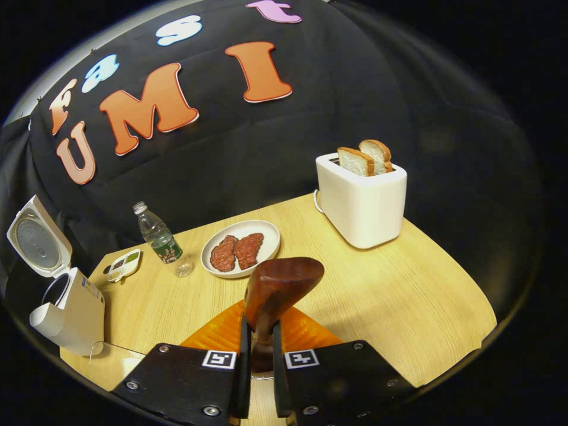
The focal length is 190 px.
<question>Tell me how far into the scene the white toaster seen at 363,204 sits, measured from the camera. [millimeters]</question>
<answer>~284 millimeters.</answer>
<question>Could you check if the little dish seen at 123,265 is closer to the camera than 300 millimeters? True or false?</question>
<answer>False.</answer>
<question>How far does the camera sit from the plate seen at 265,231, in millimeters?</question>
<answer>~469 millimeters.</answer>
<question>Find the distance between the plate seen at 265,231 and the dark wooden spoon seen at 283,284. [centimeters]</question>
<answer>~39.7 centimeters.</answer>
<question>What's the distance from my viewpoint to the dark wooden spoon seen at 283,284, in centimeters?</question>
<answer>~7.5 centimeters.</answer>
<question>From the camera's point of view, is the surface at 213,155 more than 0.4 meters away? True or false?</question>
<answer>True.</answer>
